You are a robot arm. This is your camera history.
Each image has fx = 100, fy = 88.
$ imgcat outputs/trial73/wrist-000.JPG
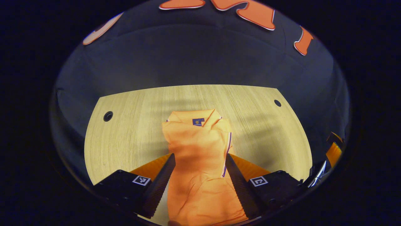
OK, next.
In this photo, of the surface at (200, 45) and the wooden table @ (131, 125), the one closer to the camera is the surface at (200, 45).
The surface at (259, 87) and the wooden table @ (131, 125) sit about 71cm from each other.
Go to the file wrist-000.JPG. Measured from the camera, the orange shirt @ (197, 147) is 28cm away.
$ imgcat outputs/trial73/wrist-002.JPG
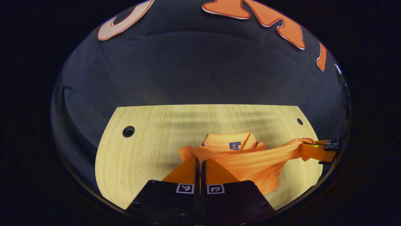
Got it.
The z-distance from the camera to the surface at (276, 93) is 35cm.
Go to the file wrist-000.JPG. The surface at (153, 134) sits 30cm from the camera.
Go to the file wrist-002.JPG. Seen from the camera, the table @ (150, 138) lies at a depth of 30cm.
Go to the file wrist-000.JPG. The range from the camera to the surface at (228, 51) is 28cm.
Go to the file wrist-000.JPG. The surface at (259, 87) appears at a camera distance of 53cm.
